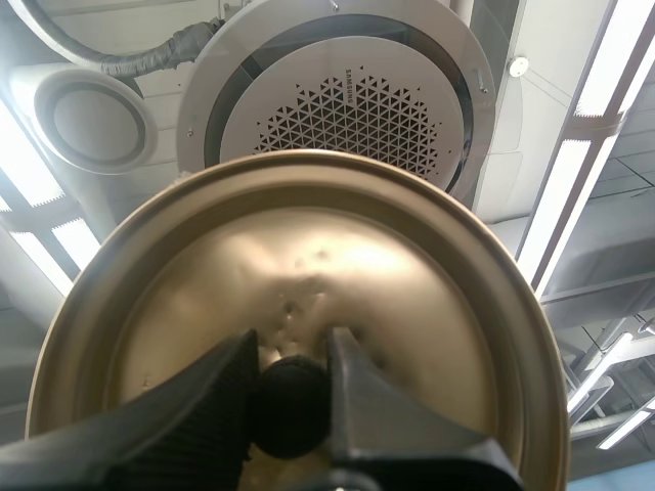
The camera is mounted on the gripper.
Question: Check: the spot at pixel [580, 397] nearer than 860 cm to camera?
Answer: yep

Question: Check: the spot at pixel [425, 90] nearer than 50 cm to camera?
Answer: nope

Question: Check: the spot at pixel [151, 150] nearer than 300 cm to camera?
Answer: yep

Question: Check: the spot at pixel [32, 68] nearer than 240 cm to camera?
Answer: yep

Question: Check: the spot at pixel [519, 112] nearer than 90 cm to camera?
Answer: nope

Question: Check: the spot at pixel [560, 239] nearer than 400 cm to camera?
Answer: yep

